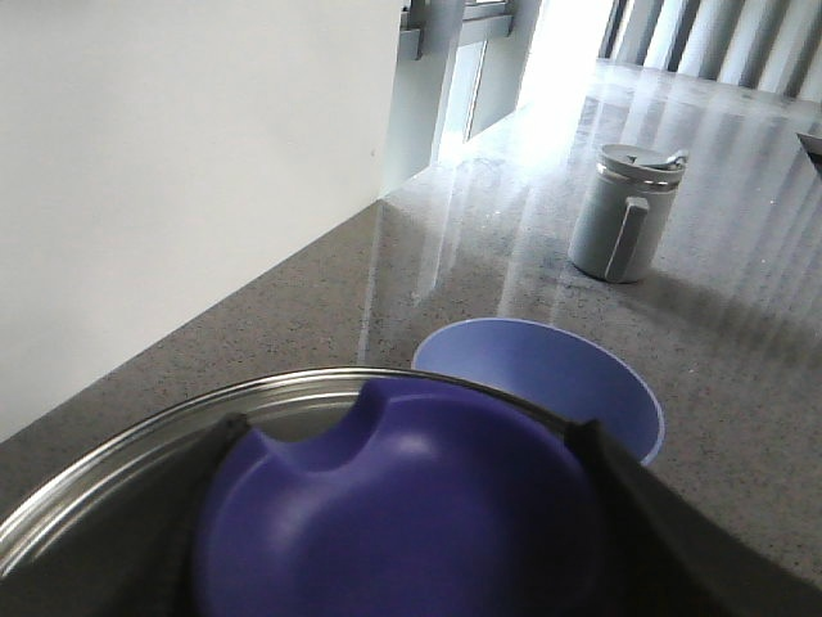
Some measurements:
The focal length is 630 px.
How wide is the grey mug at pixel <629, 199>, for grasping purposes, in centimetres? 7.8 centimetres
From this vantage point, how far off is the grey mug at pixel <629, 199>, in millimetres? 600 millimetres
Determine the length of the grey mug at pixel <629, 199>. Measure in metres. 0.138 metres
